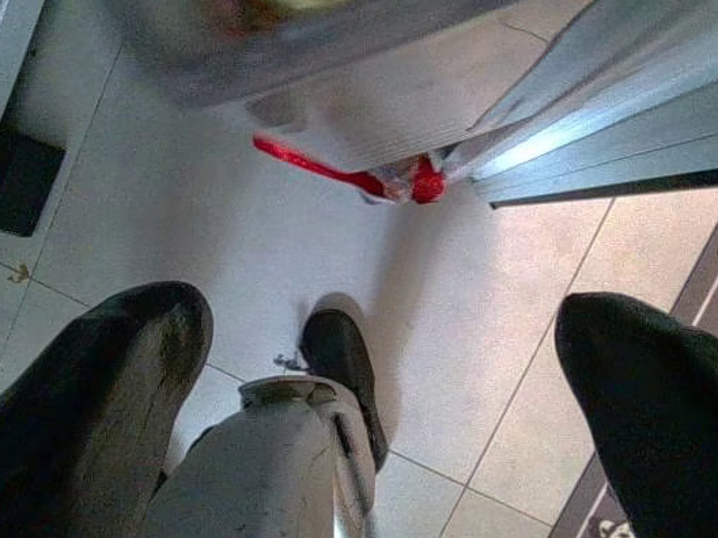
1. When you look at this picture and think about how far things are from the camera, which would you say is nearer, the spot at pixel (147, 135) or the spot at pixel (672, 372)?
The spot at pixel (672, 372)
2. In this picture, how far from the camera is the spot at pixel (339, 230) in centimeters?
62.2cm
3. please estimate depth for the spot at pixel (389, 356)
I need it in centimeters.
63.8cm
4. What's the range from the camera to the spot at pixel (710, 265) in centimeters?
58.7cm
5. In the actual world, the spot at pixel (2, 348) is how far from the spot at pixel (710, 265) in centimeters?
82.2cm
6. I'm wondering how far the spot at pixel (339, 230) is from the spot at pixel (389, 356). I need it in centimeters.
15.7cm
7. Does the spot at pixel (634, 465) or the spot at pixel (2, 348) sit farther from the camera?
The spot at pixel (2, 348)
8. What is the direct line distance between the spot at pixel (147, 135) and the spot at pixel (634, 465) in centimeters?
63.3cm
